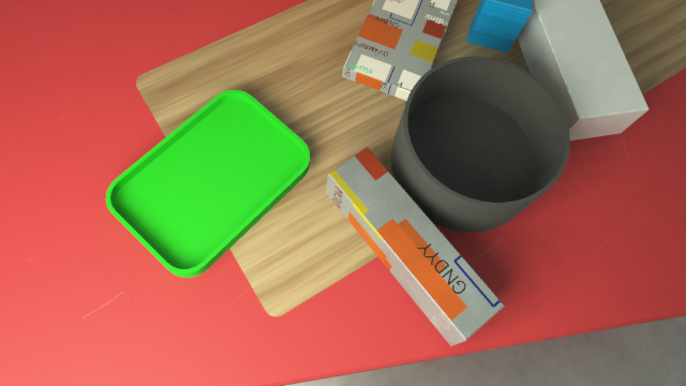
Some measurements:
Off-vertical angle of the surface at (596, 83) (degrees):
90
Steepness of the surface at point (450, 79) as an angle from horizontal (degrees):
90
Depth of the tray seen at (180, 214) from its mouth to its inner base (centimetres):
0.9
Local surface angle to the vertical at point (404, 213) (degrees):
90
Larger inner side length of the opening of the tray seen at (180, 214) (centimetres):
12.3
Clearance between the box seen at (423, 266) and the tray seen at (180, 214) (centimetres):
2.0
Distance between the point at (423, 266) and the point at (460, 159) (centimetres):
9.9
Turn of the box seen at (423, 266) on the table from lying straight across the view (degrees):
52
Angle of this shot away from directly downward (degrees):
22
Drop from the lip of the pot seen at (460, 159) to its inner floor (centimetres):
4.7
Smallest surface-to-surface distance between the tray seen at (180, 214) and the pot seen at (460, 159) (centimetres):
6.0
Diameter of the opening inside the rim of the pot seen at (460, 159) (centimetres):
10.6
